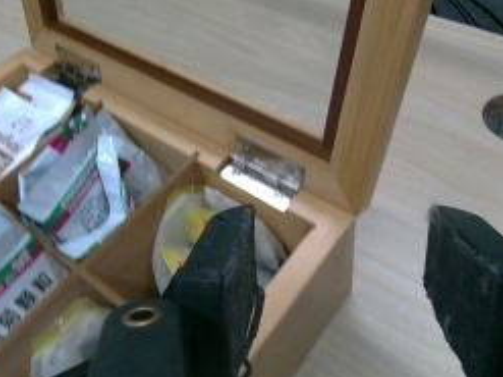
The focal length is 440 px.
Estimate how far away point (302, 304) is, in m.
0.176
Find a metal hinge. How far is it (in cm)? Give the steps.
Location: (259, 172)
Edge pixels: (252, 195), (274, 156)
Span in the image = √((274 − 252)² + (195 − 156)²) = 45 px
True span ≈ 2.0 cm
Depth = focal length × true span ÷ span in the image = 440 × 2.0 ÷ 45 = 19.6 cm
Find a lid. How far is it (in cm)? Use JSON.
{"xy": [286, 49], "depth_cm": 36.6}
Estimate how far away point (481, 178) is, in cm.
28.1
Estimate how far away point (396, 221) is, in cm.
26.7
